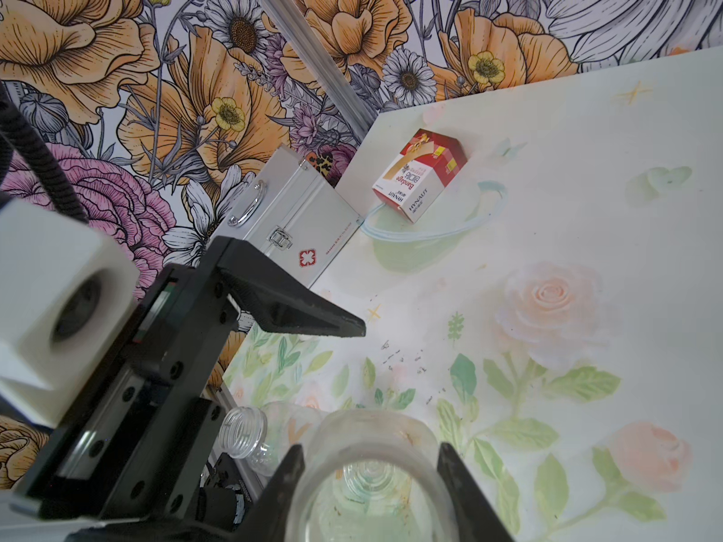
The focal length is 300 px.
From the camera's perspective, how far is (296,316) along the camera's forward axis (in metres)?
0.185

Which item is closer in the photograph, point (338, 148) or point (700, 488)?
point (700, 488)

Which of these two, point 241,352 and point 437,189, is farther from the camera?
point 241,352

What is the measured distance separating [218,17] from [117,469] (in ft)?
2.342

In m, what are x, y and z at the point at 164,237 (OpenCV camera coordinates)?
(-0.385, -0.060, 0.609)

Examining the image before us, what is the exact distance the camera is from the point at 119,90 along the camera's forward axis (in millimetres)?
529

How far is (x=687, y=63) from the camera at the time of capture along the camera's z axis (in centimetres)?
35.3

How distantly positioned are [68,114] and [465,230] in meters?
0.639

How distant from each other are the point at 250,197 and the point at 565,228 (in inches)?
20.21

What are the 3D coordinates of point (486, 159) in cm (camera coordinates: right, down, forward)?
(19.9, -16.4, 48.1)

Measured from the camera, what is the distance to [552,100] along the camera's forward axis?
45.3cm

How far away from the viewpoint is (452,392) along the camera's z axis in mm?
345

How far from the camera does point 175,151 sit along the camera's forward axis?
593 mm

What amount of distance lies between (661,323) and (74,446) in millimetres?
403

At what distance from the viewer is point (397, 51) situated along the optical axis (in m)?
0.594

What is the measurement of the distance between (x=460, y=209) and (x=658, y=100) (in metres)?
0.248

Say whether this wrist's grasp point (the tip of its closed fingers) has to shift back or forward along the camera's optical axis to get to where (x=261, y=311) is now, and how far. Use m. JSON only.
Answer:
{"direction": "forward", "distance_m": 0.085}

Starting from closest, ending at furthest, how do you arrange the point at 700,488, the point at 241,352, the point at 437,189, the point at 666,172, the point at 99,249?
the point at 99,249 < the point at 700,488 < the point at 666,172 < the point at 437,189 < the point at 241,352

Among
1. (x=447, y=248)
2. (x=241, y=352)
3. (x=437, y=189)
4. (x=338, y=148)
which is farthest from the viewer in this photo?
(x=338, y=148)

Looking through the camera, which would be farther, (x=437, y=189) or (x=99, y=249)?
(x=437, y=189)

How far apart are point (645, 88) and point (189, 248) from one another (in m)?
0.773

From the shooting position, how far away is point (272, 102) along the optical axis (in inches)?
26.62

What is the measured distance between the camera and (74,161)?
514 mm

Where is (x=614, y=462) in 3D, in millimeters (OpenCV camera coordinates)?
(208, 147, 237)

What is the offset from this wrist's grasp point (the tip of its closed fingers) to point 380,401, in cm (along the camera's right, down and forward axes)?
(2.2, 10.8, 30.3)

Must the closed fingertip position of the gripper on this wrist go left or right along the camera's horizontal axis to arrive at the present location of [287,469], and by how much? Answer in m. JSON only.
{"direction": "left", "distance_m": 0.023}

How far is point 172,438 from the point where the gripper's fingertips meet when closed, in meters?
0.110
